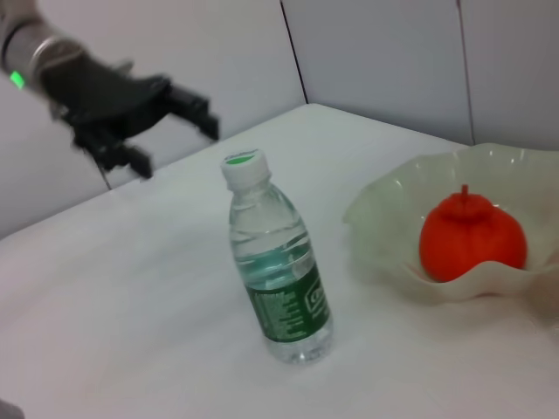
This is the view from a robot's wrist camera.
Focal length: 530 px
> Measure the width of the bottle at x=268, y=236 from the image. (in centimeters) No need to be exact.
6
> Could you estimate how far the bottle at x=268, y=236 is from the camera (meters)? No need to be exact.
0.38
